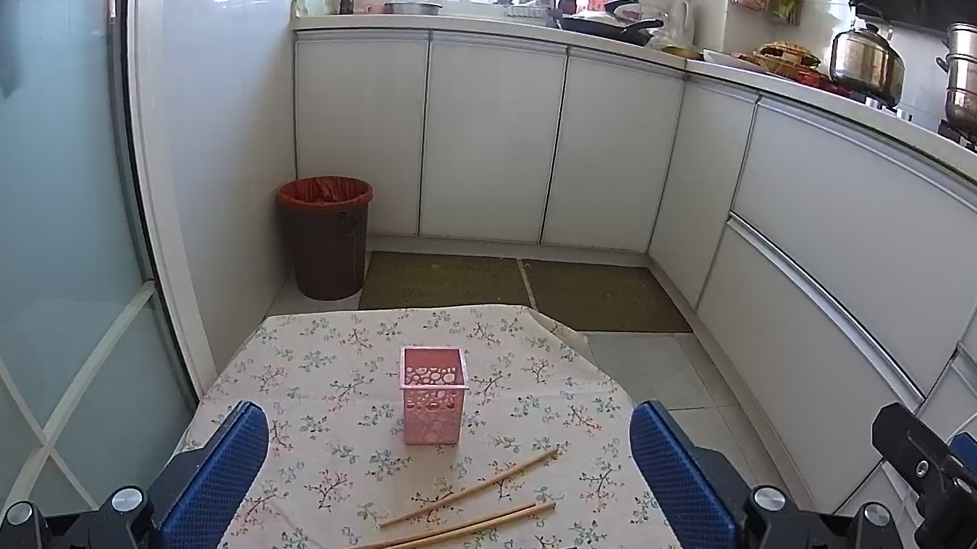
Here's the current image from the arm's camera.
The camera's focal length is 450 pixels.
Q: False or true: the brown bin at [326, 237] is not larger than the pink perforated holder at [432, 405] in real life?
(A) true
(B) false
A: B
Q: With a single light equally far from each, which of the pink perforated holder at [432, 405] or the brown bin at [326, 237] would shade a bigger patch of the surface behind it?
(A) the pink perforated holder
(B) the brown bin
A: B
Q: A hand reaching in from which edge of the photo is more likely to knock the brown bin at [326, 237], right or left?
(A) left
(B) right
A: A
